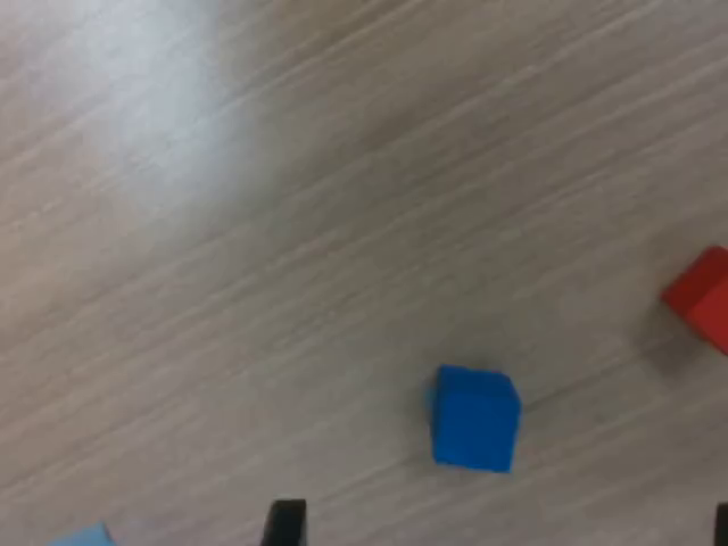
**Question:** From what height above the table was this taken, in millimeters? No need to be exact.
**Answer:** 241

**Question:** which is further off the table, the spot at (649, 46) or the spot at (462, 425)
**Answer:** spot at (462, 425)

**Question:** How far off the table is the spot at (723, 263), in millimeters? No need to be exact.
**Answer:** 16

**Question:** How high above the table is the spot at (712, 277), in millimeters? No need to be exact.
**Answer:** 18

